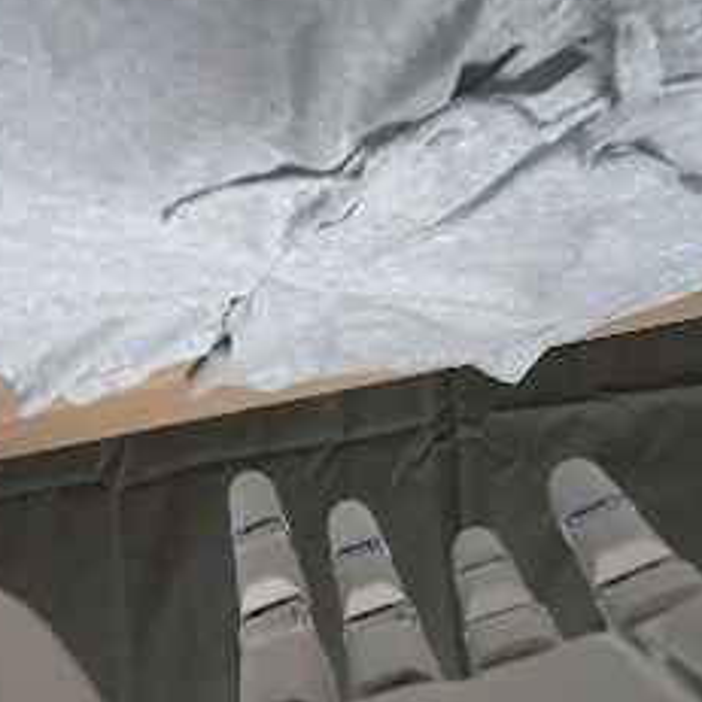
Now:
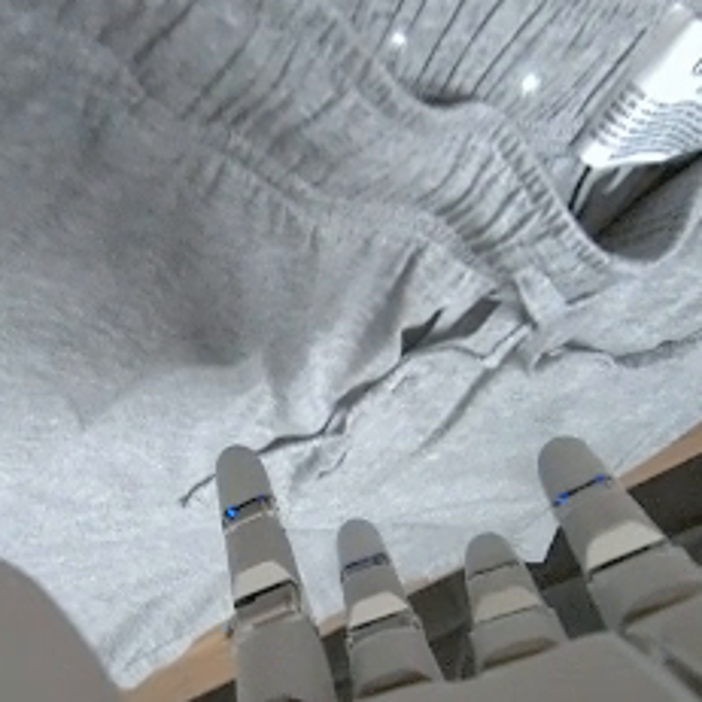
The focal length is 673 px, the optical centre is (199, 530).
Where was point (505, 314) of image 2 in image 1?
[588, 77]
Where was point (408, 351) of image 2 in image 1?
[462, 93]
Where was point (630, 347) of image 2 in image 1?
[701, 168]
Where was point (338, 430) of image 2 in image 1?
[355, 173]
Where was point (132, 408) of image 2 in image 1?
[121, 70]
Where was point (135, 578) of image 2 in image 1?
[99, 289]
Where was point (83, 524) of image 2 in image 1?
[47, 208]
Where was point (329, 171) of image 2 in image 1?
out of view
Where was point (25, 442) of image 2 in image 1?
out of view
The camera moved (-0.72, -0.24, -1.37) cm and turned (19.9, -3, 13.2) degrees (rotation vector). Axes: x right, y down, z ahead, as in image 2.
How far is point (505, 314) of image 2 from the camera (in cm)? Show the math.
Same point in image 1: (588, 77)
Lens distortion: small, but non-square pixels can throw off triangulation
Depth ~ 24.7 cm
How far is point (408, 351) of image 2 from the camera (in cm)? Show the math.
Same point in image 1: (462, 93)
Lens distortion: small, but non-square pixels can throw off triangulation
Depth ~ 27.3 cm
